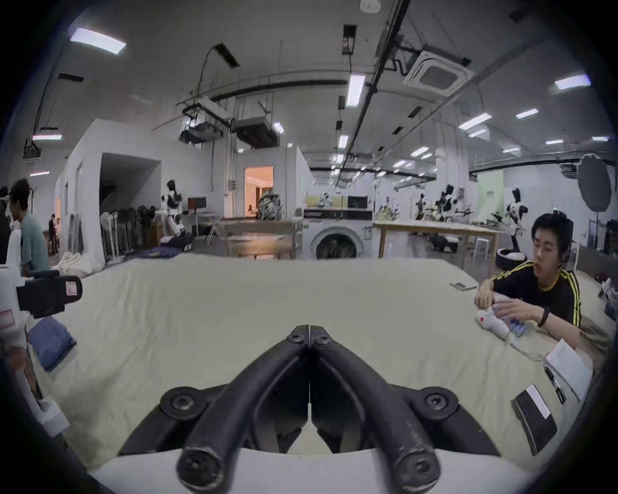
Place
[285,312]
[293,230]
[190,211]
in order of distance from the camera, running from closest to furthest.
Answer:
[285,312], [293,230], [190,211]

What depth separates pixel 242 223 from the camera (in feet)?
5.377

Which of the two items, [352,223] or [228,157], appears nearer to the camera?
[352,223]

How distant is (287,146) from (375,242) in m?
5.737

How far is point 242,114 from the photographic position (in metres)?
5.079

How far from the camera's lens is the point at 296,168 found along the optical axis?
6.020 m

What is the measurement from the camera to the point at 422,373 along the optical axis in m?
0.254

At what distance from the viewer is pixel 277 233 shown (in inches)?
66.13

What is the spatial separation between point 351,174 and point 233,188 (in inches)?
180.72

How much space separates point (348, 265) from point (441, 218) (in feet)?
13.925

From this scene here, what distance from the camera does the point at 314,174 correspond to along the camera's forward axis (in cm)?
718.7

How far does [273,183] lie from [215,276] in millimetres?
6015

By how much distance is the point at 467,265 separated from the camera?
254.7 cm

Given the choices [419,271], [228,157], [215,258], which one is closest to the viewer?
[419,271]

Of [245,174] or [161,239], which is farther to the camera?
[245,174]

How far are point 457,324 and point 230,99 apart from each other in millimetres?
7155

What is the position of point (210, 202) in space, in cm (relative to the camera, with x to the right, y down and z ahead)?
(-341.5, -155.1, 562.5)

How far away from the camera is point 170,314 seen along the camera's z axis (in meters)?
0.420

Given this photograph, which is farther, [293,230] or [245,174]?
[245,174]

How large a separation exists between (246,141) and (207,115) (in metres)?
1.626

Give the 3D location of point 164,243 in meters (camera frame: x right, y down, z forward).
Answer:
(-2.984, -0.083, 3.029)

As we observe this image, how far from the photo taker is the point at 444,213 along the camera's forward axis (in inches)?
134.53

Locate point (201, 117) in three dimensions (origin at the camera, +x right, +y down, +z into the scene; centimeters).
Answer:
(-332.7, -399.6, 406.6)
